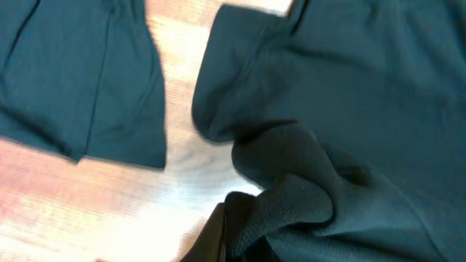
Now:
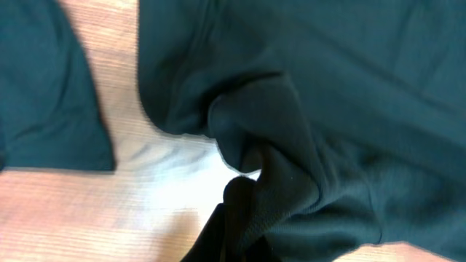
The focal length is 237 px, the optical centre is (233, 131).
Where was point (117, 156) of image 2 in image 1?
[168, 158]
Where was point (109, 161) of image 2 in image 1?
[161, 161]
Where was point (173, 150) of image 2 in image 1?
[211, 159]
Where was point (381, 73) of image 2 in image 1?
[373, 119]
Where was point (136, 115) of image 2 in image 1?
[188, 128]
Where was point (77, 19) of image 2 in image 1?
[164, 60]
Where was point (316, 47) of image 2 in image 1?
[325, 95]
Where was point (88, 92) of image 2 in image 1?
[160, 107]
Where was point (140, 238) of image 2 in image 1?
[169, 233]
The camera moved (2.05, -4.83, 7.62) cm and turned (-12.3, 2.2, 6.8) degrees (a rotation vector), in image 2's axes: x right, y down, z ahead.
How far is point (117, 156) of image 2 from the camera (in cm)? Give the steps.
Same point in image 1: (168, 158)
Lens distortion: small
Without the rotation = (168, 158) rotated by (12.3, -2.2, -6.8) degrees = (159, 115)
Disparity in x = 159 − 117 = 42 px
Pixels from centre = 159 − 233 = -74 px
Depth = (focal length × move right − pixels from centre × move ahead) / disparity = (237 × 2.05 − (-74) × 7.62) / 42 = (485.85 − (-563.88)) / 42 = 1049.73 / 42 = 25.0 cm
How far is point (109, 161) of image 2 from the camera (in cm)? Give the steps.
Same point in image 1: (161, 161)
Lens distortion: small
Without the rotation = (161, 161) rotated by (12.3, -2.2, -6.8) degrees = (153, 119)
Disparity in x = 153 − 109 = 44 px
Pixels from centre = 153 − 233 = -80 px
Depth = (focal length × move right − pixels from centre × move ahead) / disparity = (237 × 2.05 − (-80) × 7.62) / 44 = (485.85 − (-609.6)) / 44 = 1095.45 / 44 = 24.9 cm
